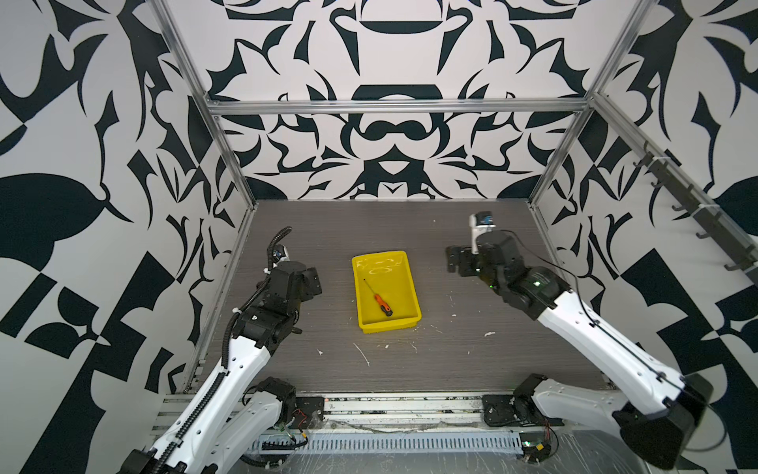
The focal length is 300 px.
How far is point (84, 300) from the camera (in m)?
0.57
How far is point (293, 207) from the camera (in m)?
1.27
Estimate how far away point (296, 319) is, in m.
0.60
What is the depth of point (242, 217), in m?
1.25
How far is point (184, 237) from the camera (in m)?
0.87
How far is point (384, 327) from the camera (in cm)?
83.6
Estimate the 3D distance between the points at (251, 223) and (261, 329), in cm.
77.9
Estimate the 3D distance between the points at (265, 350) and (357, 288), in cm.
41.7
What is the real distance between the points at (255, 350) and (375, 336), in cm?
45.1
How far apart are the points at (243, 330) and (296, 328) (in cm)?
13.7
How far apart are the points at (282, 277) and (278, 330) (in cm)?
9.5
